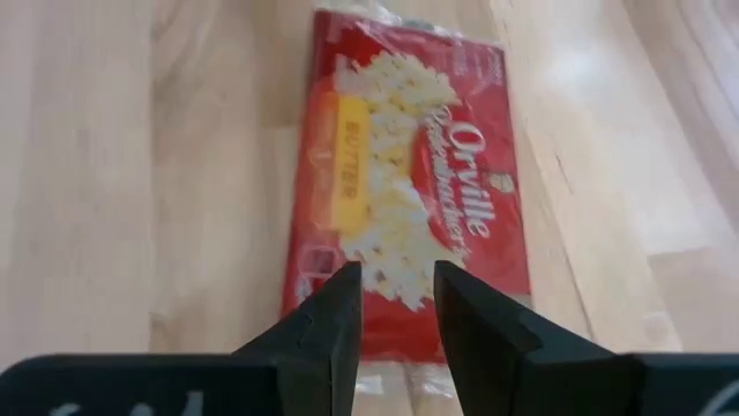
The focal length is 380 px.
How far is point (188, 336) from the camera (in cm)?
13.4
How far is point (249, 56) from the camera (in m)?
0.181
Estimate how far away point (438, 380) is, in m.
0.145
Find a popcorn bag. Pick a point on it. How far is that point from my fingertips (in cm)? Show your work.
Where the fingertips would meet: pixel (404, 273), depth ≈ 10.9 cm
Popcorn bag: pixel (409, 202), depth ≈ 15.2 cm
Ahead = object depth - fingertip depth = 15.2 - 10.9 = 4.3 cm
Right of the fingertips ≈ 0.6 cm
Down from the fingertips ≈ -2.1 cm
Distance = √(ahead² + right² + down²) = √(4.3² + 0.6² + (-2.1)²) = 4.8 cm
